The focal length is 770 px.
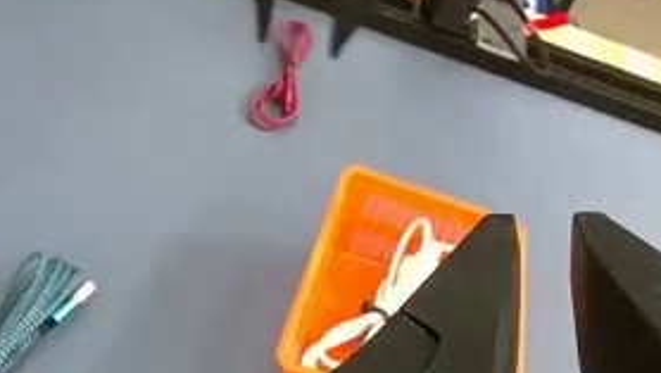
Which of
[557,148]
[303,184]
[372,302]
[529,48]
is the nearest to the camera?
[372,302]

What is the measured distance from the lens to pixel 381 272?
471mm

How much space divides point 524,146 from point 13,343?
1.299 feet

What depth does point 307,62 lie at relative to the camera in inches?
24.93

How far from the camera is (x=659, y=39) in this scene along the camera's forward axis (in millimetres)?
2972

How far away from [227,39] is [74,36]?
10.9 cm

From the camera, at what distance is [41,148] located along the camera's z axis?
49.0 centimetres

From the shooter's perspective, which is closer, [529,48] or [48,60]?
[48,60]

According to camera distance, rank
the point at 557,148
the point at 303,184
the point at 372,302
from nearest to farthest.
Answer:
1. the point at 372,302
2. the point at 303,184
3. the point at 557,148

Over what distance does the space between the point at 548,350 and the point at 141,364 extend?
0.225 meters

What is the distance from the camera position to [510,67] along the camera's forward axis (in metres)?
0.700

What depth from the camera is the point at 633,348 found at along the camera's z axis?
0.245ft

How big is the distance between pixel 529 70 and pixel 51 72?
15.56 inches

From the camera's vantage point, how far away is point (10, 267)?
421 millimetres

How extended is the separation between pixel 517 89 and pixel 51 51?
0.378 metres

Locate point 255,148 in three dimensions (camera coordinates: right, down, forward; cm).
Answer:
(-4.7, -2.6, 53.6)

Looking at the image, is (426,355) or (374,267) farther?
(374,267)

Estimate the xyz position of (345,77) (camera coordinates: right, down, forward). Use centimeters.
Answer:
(1.4, -8.9, 63.2)

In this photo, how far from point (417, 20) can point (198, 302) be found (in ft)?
1.249

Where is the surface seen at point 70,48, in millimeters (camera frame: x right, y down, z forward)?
(-174, -96, 569)

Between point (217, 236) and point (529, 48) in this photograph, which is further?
point (529, 48)

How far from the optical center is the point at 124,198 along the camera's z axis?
1.556ft

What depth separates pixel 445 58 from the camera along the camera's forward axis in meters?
0.699
